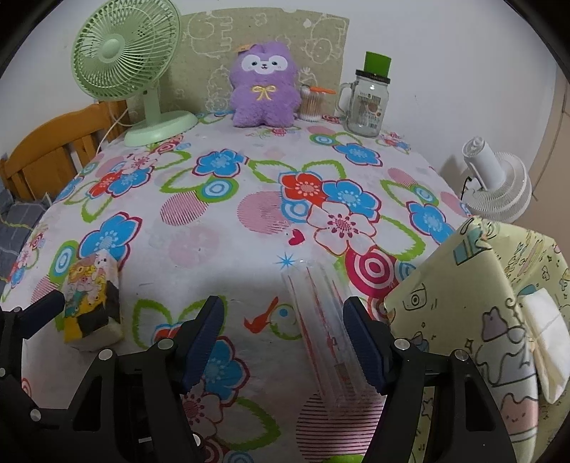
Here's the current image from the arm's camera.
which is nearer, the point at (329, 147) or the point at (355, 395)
the point at (355, 395)
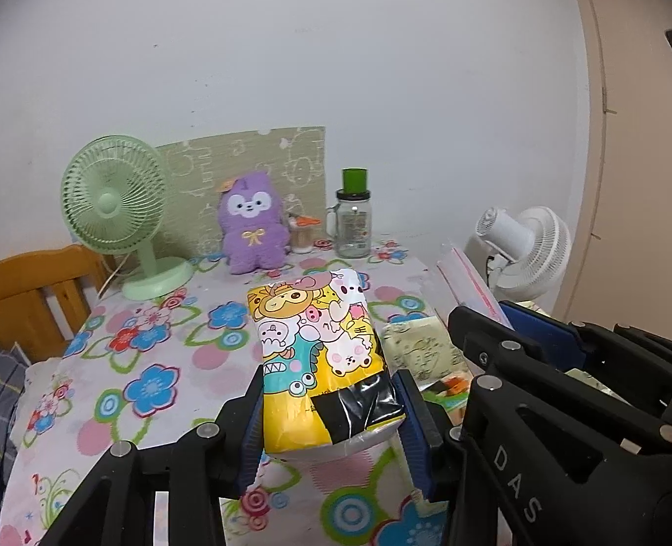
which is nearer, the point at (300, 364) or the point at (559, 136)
the point at (300, 364)
